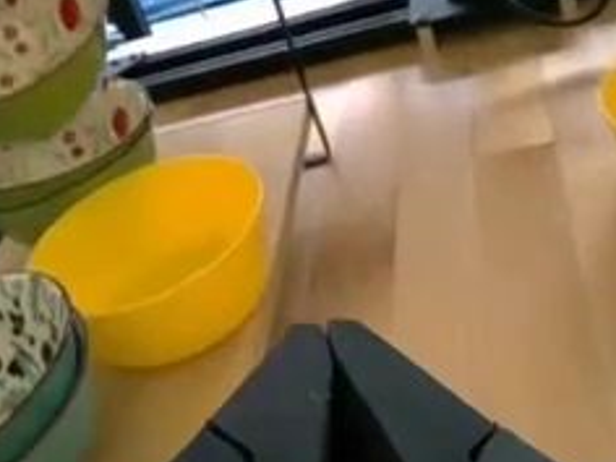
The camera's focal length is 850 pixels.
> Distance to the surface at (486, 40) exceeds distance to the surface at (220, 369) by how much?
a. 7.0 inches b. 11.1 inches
b
